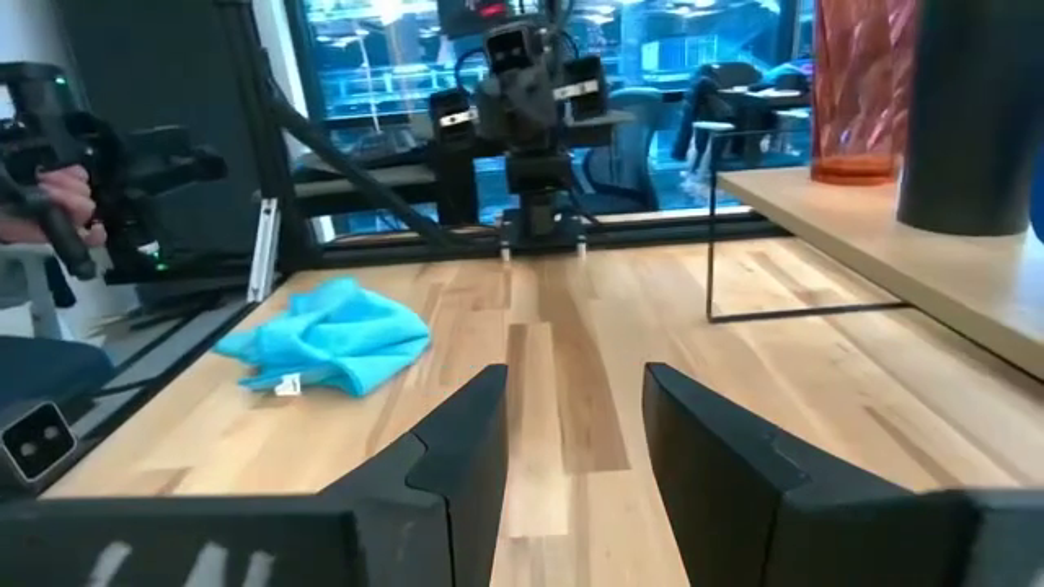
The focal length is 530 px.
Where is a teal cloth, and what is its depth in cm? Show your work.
Position in the image: (346, 336)
Edges: (257, 389), (398, 303)
Size in pixels = sqrt((398 - 257)^2 + (389 - 303)^2) = 165 px
Physical size ≈ 14.4 cm
Depth = focal length * physical size / size in pixels = 530 * 14.4 / 165 = 46.3 cm
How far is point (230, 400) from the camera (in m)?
0.46
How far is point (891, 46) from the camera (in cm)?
36.0
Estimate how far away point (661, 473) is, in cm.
9.5
